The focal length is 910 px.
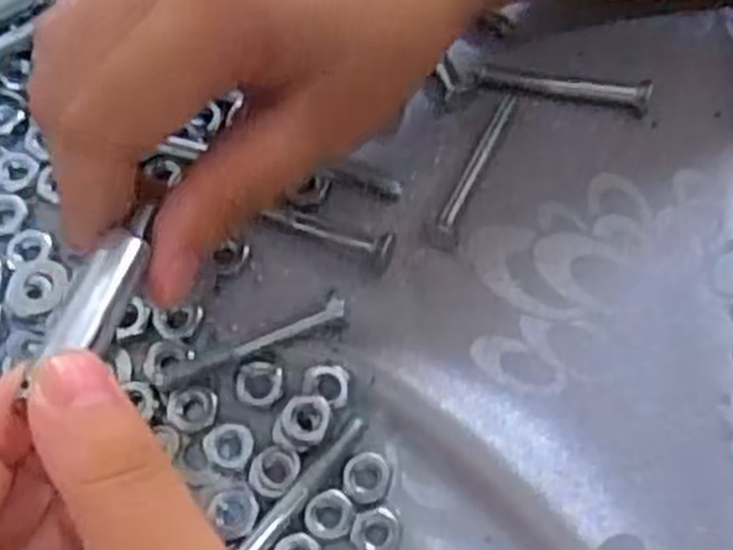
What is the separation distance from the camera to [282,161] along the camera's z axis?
0.206 metres

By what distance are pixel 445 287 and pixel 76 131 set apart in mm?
121

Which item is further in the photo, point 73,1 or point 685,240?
point 685,240

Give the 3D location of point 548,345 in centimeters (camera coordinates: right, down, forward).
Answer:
(5.3, 2.0, 26.0)

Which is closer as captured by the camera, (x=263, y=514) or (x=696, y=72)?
(x=263, y=514)

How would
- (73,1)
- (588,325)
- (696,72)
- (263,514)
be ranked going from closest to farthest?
(73,1) < (263,514) < (588,325) < (696,72)

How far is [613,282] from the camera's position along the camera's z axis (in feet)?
0.881

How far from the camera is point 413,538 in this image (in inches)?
9.37

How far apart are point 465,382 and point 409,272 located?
3.8cm

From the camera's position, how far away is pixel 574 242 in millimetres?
273

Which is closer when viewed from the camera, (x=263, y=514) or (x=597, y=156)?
(x=263, y=514)

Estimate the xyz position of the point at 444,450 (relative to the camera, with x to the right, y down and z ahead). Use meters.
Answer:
(0.022, 0.048, 0.248)

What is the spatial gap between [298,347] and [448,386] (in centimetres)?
4.3

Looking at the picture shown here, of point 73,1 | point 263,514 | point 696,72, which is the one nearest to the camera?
point 73,1

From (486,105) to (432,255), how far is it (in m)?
0.054

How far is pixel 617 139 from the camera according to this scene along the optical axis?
286mm

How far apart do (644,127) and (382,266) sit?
0.096m

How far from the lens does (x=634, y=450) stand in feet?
0.809

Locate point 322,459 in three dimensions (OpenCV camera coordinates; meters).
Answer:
(-0.012, 0.049, 0.239)

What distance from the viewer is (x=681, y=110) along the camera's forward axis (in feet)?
0.950

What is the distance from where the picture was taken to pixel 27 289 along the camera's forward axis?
0.260 m

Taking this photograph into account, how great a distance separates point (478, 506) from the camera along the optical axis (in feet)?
0.794
